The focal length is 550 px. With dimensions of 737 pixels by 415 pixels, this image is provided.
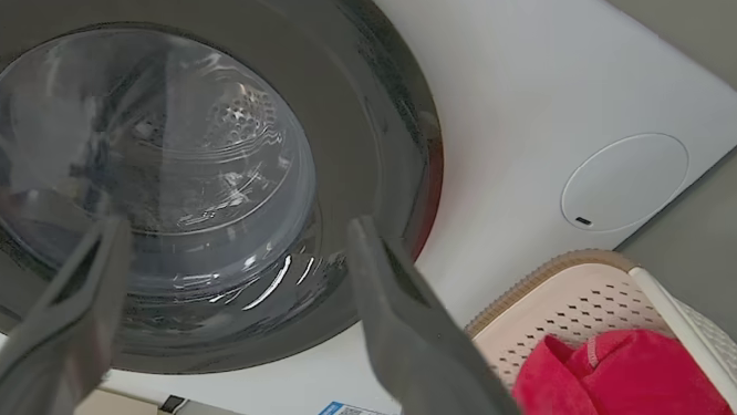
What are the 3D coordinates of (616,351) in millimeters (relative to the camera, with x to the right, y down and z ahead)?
(198, 116, 523)

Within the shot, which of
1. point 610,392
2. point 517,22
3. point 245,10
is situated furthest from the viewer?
point 610,392

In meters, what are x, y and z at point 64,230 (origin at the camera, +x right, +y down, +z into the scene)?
(-0.298, 0.028, 0.496)

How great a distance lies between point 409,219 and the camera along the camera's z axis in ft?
1.543

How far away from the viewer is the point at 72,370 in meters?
0.075

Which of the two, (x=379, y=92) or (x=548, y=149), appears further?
(x=548, y=149)

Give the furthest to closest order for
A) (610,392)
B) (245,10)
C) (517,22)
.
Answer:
(610,392) > (517,22) > (245,10)

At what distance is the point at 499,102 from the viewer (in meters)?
0.454

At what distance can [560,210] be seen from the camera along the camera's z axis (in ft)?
1.807

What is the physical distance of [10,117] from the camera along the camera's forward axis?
0.399m

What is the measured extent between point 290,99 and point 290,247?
16.4 cm

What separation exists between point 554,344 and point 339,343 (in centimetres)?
21.4

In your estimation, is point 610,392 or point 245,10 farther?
point 610,392

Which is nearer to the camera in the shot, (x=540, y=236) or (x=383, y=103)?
(x=383, y=103)

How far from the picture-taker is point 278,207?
49.9 centimetres

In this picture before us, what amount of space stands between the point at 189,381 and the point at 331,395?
176 mm

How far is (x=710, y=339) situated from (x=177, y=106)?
417 millimetres

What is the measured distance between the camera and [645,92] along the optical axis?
478 millimetres

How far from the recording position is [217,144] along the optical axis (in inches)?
18.86

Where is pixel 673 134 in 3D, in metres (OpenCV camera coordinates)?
(0.247, -0.063, 0.514)

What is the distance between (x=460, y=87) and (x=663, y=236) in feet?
0.937

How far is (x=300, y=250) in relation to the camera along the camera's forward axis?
503 millimetres

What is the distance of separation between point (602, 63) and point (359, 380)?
1.439 ft
